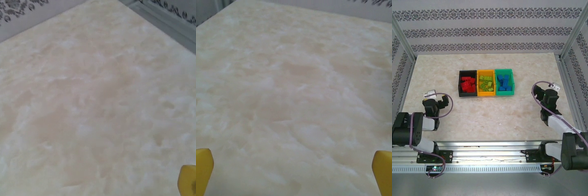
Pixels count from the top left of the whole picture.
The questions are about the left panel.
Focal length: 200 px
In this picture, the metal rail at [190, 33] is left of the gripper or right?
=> I'm going with right.
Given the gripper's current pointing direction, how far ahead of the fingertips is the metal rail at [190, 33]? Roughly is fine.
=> Still 28 cm.
